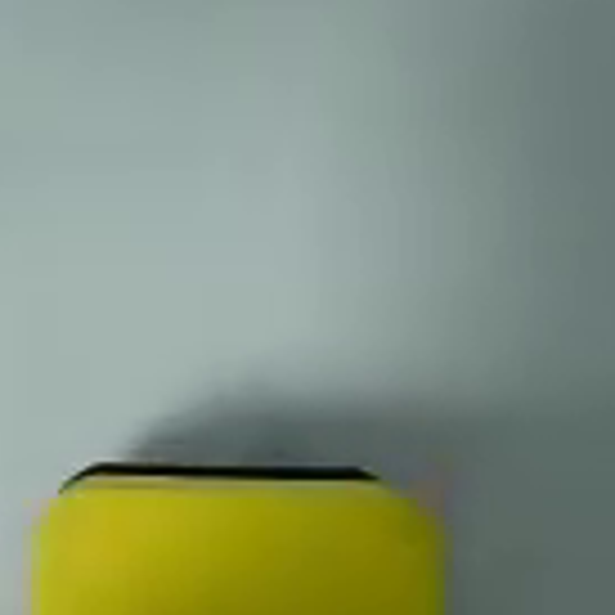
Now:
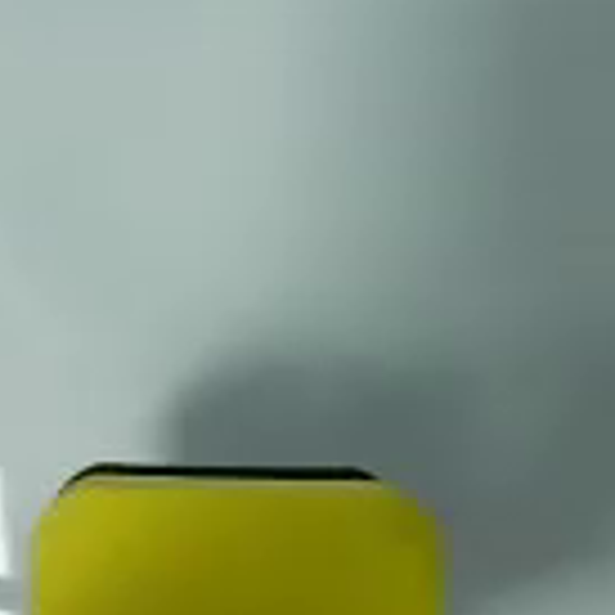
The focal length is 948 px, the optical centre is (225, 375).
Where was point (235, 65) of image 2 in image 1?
out of view
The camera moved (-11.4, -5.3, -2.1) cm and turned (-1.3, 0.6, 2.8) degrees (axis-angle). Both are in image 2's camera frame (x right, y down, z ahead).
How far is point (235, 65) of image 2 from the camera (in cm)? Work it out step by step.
Match in image 1: out of view, so can't triangulate
Estimated depth ≈ 16.3 cm
